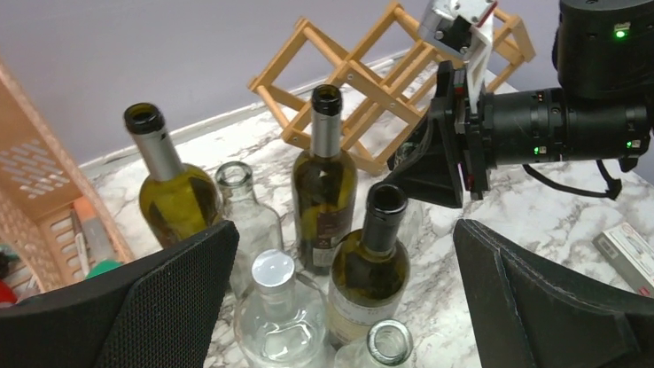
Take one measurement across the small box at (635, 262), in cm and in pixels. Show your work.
Real size ≈ 6.2 cm
Edges: (622, 276), (651, 247)
Size in pixels = sqrt((651 - 622)^2 + (276 - 247)^2) = 41 px
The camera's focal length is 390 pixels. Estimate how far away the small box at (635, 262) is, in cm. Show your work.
Depth = focal length * real size / size in pixels = 390 * 6.2 / 41 = 59.0 cm
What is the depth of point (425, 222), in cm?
61.5
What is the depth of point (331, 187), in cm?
40.1
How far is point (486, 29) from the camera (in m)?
0.24
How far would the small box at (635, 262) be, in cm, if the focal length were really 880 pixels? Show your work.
Depth = focal length * real size / size in pixels = 880 * 6.2 / 41 = 133.1 cm
